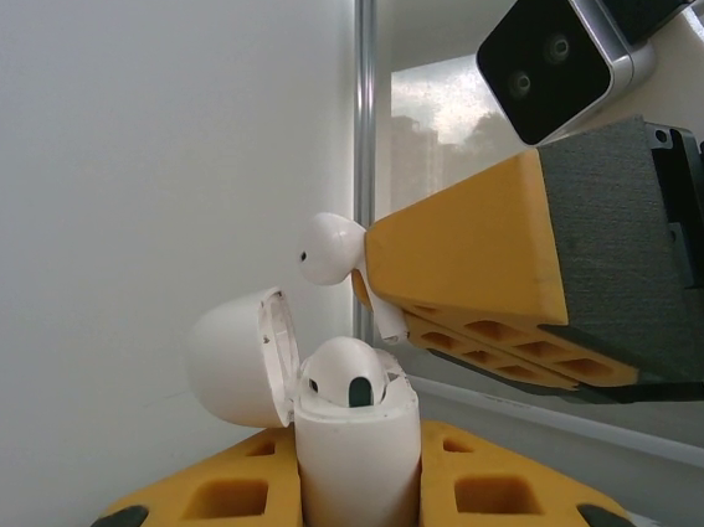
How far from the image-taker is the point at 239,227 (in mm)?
780

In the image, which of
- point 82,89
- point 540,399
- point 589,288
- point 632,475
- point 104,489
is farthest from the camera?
point 540,399

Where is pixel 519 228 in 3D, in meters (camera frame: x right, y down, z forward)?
(0.032, -0.007, 0.094)

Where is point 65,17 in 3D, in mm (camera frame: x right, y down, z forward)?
(-337, -289, 571)

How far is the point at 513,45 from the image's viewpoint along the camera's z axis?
0.530 ft

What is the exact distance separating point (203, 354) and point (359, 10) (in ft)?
3.235

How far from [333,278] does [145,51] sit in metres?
0.665

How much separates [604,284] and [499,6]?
2.843 ft

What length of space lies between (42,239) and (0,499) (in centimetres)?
30.5

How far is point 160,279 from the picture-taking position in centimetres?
68.8

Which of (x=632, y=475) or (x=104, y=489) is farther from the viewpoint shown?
(x=632, y=475)

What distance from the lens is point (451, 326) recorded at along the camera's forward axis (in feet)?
0.356

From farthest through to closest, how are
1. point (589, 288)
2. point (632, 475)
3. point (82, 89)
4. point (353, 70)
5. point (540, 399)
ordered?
point (353, 70), point (540, 399), point (632, 475), point (82, 89), point (589, 288)

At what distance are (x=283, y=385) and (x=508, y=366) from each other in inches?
2.86

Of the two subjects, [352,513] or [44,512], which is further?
[44,512]

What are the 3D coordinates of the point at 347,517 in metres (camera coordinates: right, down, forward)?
(-0.001, 0.037, 0.070)

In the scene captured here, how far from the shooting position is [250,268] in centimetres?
80.4

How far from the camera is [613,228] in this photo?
9.9 centimetres

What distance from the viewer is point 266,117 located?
2.635ft

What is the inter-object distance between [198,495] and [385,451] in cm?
2.7

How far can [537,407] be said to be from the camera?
0.830 meters

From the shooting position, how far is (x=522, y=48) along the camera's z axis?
160mm

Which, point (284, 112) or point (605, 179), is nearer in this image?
point (605, 179)
